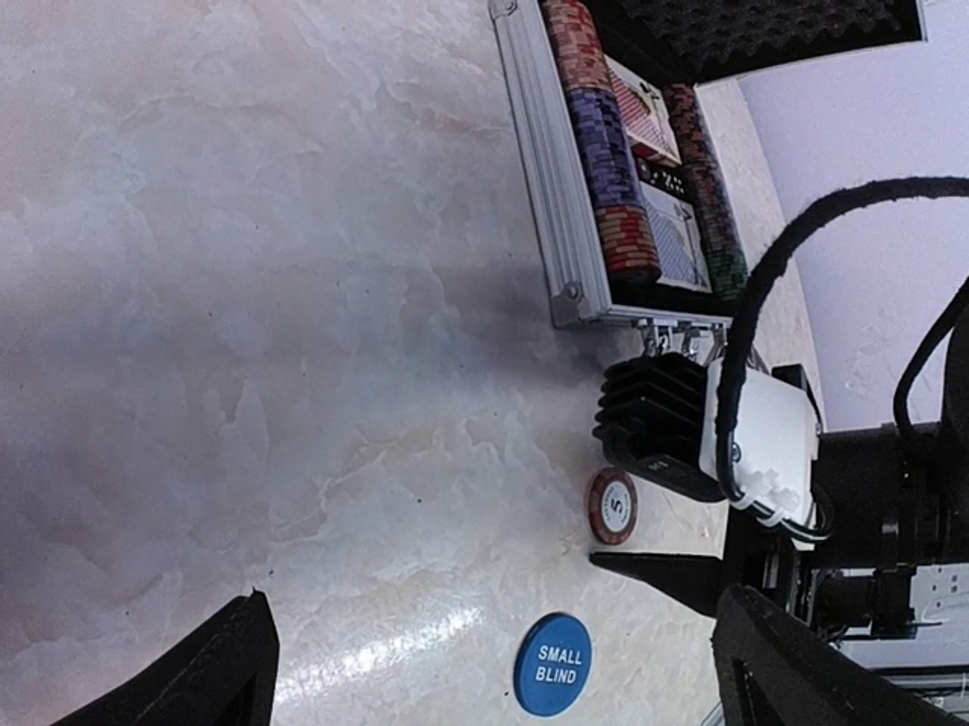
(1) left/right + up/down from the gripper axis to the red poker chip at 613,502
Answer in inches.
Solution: 2.5 to the right and 3.5 down
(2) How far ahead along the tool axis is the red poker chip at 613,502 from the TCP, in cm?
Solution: 13.9
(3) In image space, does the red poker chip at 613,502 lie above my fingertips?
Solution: yes
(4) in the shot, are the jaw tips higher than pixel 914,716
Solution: yes
